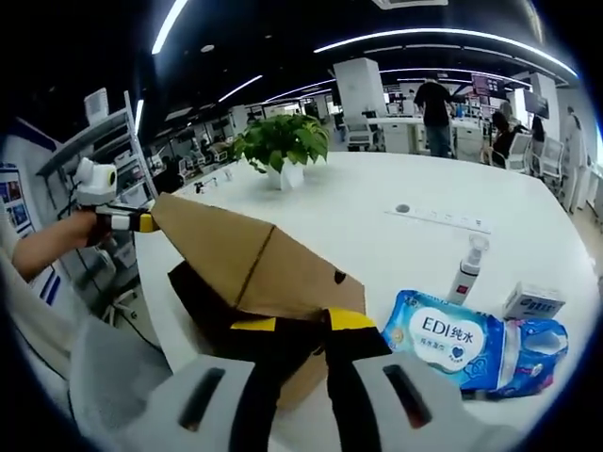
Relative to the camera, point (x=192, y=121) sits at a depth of 532 cm.
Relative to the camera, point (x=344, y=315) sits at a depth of 10 cm.
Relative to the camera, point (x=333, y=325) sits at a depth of 9 cm.
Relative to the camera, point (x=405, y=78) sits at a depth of 446 cm.
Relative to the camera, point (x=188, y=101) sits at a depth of 426 cm.
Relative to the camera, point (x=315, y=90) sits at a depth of 524 cm.
